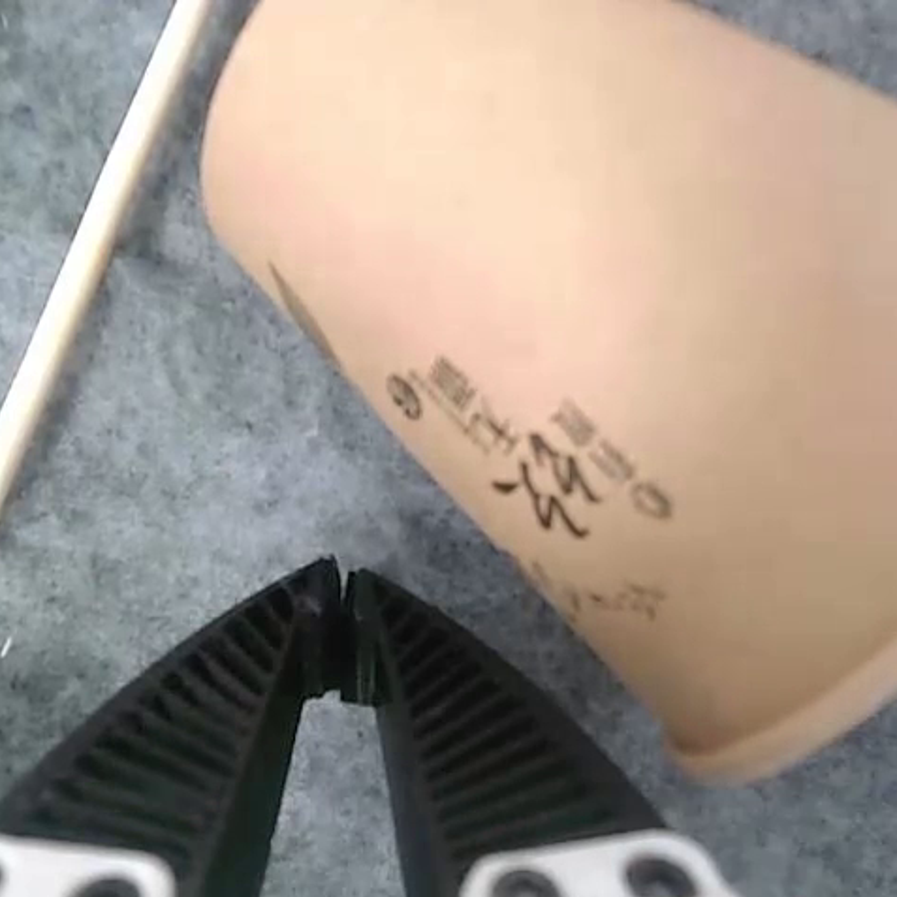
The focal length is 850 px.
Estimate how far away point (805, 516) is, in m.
0.070
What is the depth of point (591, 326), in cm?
7.7
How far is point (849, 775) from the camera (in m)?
0.127
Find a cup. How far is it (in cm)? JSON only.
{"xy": [632, 339], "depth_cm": 7.5}
